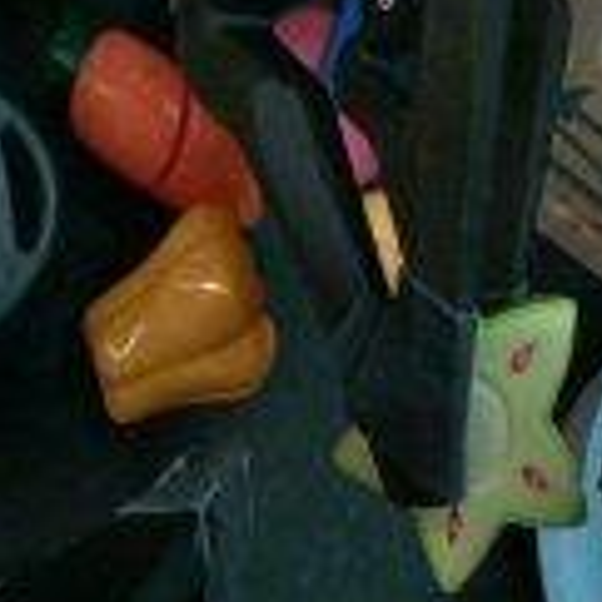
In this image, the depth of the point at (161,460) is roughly 28 centimeters.
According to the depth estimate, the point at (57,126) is 29 centimeters from the camera.
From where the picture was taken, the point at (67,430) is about 27 centimeters away.
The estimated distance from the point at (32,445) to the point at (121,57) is 10 centimeters.
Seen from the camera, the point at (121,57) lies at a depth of 28 centimeters.
